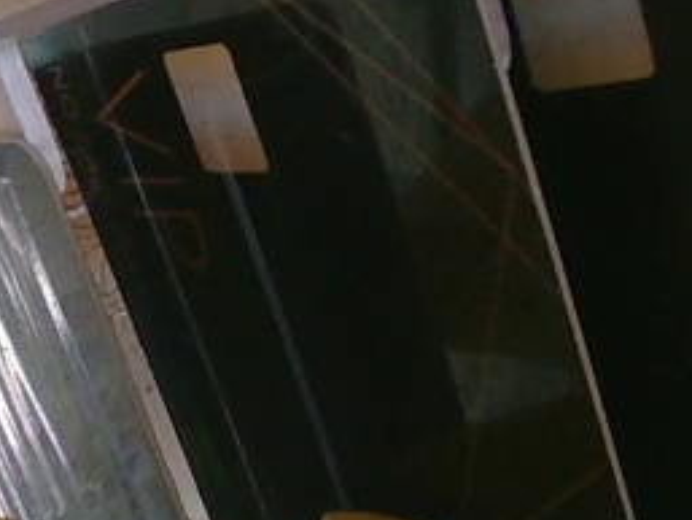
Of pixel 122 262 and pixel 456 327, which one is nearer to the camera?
pixel 456 327

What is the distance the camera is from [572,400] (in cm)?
7.5

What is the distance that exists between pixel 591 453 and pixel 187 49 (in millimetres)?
41

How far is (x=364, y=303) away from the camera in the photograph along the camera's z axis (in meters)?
0.082

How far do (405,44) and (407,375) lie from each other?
0.027 m

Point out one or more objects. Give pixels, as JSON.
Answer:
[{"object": "thin grey-looking card", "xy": [60, 408]}]

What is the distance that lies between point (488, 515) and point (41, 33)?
5.5 cm

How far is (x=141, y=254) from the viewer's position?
97 millimetres

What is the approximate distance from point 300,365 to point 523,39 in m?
0.033

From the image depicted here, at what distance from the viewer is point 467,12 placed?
0.209ft

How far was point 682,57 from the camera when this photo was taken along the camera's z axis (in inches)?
2.79

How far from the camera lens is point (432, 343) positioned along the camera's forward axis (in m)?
0.080

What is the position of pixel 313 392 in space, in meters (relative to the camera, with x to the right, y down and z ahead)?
(-0.003, 0.011, 0.092)

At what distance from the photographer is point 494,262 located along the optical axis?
7.2 cm

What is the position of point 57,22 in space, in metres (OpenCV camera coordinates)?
(-0.025, -0.021, 0.089)

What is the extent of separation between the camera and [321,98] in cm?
7.5
